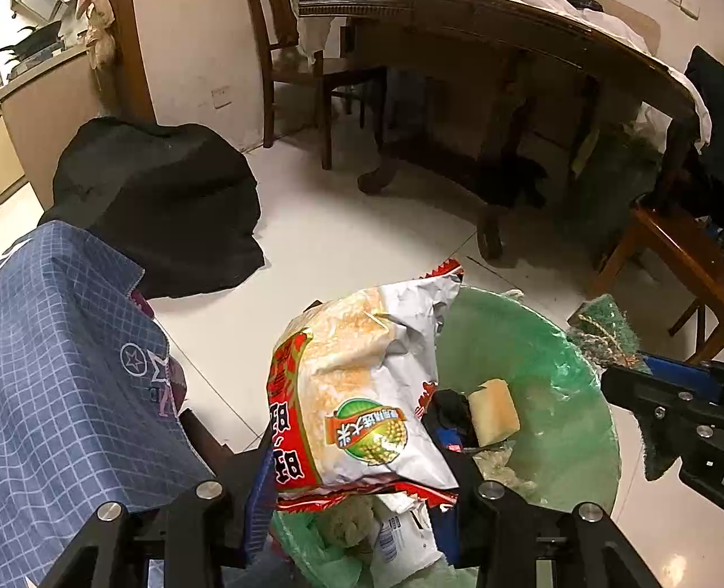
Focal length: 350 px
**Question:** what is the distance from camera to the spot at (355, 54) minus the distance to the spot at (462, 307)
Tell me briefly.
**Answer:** Along the optical axis, the spot at (355, 54) is offset behind the spot at (462, 307) by 46.1cm.

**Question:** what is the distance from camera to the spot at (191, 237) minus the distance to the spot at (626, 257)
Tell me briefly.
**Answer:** Along the optical axis, the spot at (191, 237) is offset behind the spot at (626, 257) by 23.2cm.

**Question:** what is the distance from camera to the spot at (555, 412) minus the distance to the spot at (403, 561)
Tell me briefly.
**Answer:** Along the optical axis, the spot at (555, 412) is offset behind the spot at (403, 561) by 3.5cm.

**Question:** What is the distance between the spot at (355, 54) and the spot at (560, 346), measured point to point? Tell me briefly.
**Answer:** The direct distance between the spot at (355, 54) and the spot at (560, 346) works out to 82.5cm.

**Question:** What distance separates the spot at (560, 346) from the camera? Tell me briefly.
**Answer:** From the lens, the spot at (560, 346) is about 22.7cm away.

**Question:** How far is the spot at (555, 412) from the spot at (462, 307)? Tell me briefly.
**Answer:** The straight-line distance between the spot at (555, 412) and the spot at (462, 307) is 11.4cm.

